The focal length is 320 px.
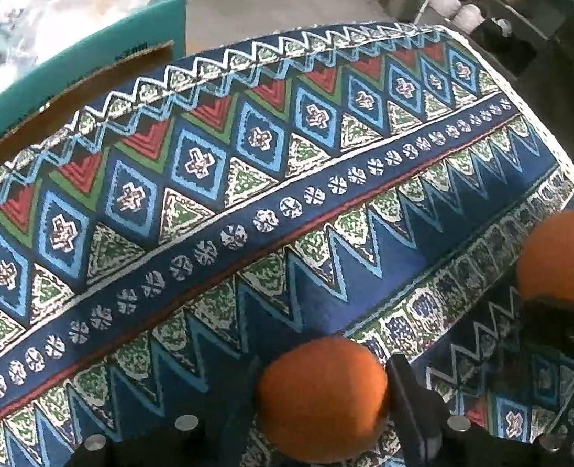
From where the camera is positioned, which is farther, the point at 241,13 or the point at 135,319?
the point at 241,13

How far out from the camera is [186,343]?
0.409ft

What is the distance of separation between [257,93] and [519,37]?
0.891 meters

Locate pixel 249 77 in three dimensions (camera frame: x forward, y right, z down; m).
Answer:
(0.167, -0.023, -0.089)

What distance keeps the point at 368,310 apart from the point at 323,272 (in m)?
0.028

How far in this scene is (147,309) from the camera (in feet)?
0.415

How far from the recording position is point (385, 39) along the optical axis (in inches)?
7.87

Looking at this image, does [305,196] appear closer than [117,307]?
No

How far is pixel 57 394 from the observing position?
103 mm

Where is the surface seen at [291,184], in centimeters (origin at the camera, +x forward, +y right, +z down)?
(16.0, 0.2, -2.4)

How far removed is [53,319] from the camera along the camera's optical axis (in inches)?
4.45

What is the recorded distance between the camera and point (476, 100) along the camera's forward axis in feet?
0.672

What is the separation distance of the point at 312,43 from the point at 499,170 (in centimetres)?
15.2

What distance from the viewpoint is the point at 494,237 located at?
0.546 feet

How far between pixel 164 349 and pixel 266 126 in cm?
12.1

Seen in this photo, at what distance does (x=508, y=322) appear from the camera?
0.478ft
